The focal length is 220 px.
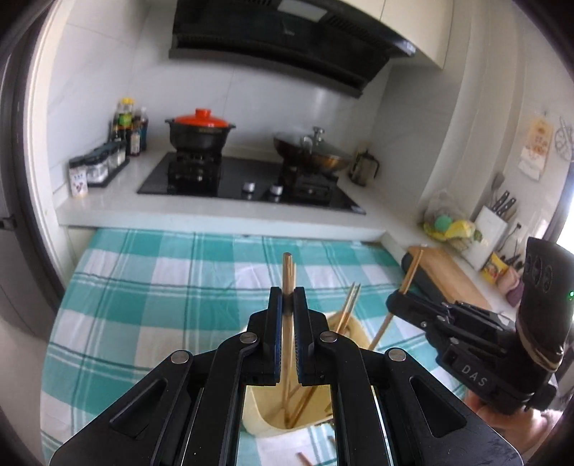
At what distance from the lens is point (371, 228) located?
69.1 centimetres

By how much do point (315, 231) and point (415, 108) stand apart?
0.787m

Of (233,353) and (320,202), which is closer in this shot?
(233,353)

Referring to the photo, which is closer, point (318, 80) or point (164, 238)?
point (164, 238)

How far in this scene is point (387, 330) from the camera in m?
0.420

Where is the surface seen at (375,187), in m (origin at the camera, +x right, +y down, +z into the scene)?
(0.464, -0.258, 1.056)

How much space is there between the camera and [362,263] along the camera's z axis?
60.7 centimetres

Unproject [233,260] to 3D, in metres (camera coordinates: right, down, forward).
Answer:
(-0.115, 0.052, 0.487)

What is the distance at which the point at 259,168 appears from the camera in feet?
2.904

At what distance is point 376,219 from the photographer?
2.509 feet

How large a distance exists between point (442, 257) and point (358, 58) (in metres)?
0.859

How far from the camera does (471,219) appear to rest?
0.703m

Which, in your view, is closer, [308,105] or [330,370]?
[330,370]

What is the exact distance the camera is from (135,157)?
2.329ft

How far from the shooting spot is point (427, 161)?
29.42 inches

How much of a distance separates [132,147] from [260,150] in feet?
1.971

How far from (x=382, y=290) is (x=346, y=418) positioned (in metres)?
0.553

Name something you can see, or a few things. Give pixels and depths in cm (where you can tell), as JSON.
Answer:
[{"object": "cream holder", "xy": [358, 331], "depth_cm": 26.1}, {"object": "chopstick", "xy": [287, 272]}]
